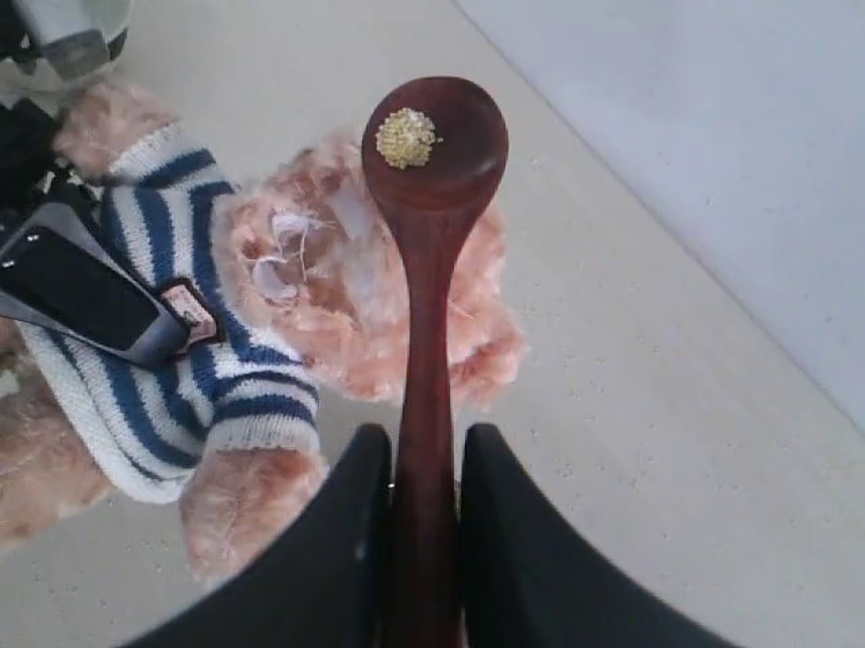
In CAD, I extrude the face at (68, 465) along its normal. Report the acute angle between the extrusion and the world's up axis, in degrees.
Approximately 42°.

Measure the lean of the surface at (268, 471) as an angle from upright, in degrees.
Approximately 51°.

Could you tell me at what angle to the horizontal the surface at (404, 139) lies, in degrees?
Approximately 27°.

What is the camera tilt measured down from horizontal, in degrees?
Approximately 58°.

